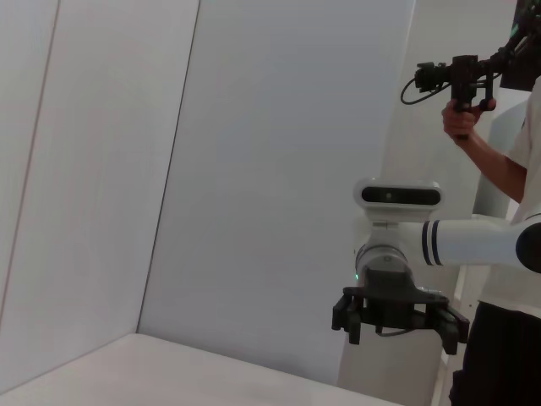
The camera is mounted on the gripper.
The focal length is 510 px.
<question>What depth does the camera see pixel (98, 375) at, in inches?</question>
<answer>I'd estimate 29.5in.</answer>
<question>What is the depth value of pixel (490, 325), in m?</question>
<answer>1.207m, roughly.</answer>
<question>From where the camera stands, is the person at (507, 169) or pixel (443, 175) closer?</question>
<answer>It looks like the person at (507, 169) is nearer.</answer>
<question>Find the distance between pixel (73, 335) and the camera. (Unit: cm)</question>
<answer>Looks like 78.0cm.</answer>
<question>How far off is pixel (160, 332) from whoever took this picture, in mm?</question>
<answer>I'd say 970mm.</answer>
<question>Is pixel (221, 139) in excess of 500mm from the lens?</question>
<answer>yes</answer>
